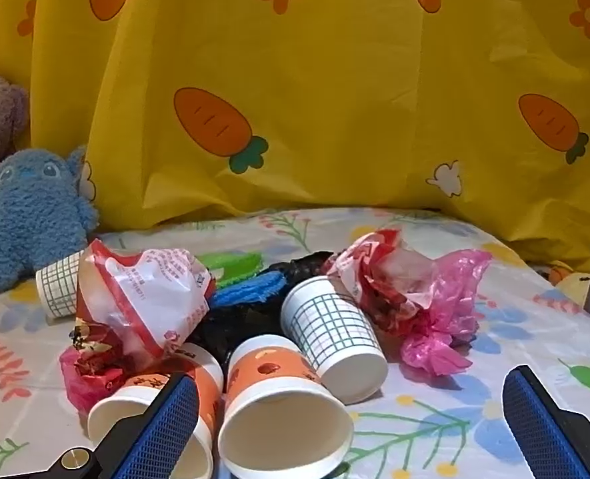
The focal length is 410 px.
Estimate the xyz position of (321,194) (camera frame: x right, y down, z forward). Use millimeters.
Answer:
(38, -68, 604)

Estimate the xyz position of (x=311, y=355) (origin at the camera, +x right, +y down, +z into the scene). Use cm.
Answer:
(1.0, 7.7, 26.2)

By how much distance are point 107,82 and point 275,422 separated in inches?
17.59

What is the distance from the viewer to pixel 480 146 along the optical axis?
0.58 m

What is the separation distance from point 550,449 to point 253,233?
49.1cm

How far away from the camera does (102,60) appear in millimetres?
495

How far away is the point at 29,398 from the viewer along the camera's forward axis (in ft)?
0.82

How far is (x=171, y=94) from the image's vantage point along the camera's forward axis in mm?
529

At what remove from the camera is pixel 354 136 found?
0.54 meters

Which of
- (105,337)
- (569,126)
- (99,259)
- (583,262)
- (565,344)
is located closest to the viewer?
(105,337)

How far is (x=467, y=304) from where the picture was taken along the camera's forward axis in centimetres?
29.6

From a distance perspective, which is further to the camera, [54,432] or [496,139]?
[496,139]

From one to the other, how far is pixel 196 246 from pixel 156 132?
167 millimetres

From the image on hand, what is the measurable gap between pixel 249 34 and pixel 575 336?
56.1cm

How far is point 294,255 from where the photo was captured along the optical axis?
501 millimetres

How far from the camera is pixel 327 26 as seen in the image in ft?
1.59

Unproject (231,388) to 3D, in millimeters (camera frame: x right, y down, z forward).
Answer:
(-37, 82, 214)

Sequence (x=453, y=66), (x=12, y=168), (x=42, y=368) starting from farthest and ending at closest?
1. (x=453, y=66)
2. (x=12, y=168)
3. (x=42, y=368)

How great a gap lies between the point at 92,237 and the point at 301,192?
31.8 cm

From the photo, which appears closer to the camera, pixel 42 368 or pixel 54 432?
pixel 54 432

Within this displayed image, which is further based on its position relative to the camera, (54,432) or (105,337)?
(54,432)

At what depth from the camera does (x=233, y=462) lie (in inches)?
7.47

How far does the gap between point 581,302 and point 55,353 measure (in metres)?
0.63
